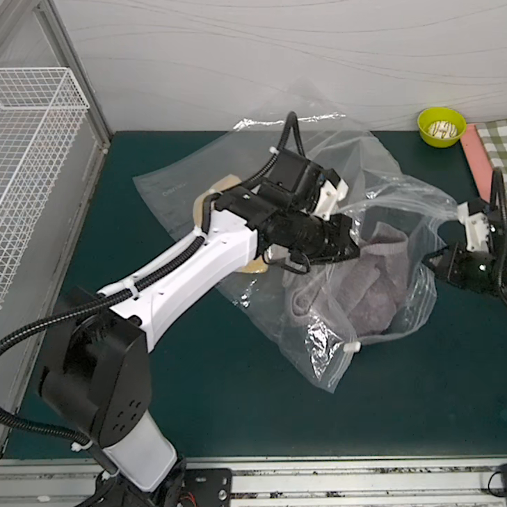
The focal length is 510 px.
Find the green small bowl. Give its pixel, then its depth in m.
(439, 126), 1.213 m
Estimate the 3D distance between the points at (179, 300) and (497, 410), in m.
0.601
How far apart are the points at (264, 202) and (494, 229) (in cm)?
32.3
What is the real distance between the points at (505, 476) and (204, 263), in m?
0.584
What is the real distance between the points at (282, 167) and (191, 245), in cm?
18.7
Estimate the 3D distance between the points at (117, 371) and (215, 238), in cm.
16.8
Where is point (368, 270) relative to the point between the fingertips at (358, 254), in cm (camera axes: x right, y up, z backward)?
1.8, -3.3, -3.1
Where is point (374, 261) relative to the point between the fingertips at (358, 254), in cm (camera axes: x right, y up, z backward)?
3.0, -1.9, -4.0
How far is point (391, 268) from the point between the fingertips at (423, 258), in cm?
6.0
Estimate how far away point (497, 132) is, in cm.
123.7
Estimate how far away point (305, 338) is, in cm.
80.6
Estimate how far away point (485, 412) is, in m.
0.833
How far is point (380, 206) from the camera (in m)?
0.795
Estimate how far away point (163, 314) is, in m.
0.480
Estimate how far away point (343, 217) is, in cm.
74.2
